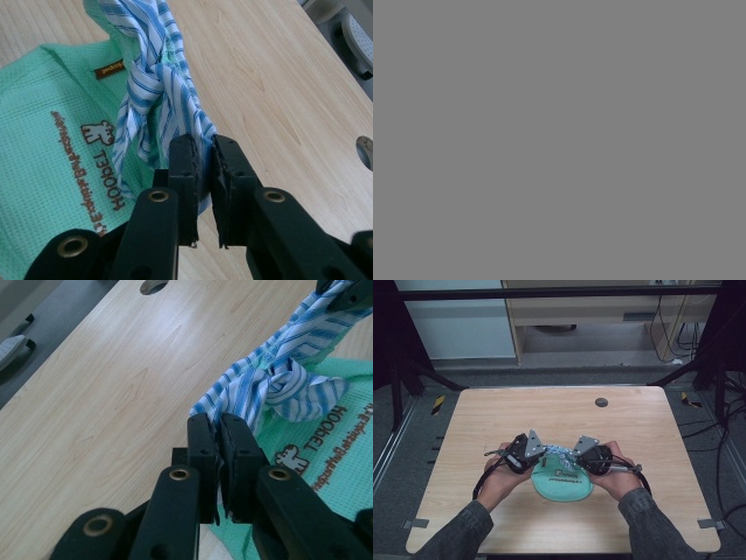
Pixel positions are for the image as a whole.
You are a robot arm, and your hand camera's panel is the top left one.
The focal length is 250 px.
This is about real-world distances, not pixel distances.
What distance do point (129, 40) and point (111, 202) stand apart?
0.115 m

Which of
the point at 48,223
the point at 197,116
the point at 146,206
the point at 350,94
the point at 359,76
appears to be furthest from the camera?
the point at 359,76

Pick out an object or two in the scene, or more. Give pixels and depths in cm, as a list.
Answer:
- knot (158,88): 10.0 cm
- bib (21,145): 16.7 cm

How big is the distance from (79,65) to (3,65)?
0.053 m

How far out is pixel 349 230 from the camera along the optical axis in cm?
25.9

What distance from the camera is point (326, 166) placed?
0.922 ft

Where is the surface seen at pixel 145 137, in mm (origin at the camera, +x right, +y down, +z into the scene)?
(-20, -1, 122)

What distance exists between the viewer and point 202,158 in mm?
96

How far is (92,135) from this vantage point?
188 mm

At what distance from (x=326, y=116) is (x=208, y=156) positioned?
0.907 feet

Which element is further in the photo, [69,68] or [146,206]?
[69,68]

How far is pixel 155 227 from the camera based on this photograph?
5.9 cm

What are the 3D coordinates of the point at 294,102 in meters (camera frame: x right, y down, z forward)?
(0.127, -0.045, 0.301)

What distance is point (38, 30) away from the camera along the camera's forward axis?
0.203m

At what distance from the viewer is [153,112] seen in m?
0.114

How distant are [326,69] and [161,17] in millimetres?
328

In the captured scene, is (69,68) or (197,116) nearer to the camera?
(197,116)

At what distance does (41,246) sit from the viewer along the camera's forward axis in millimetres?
151
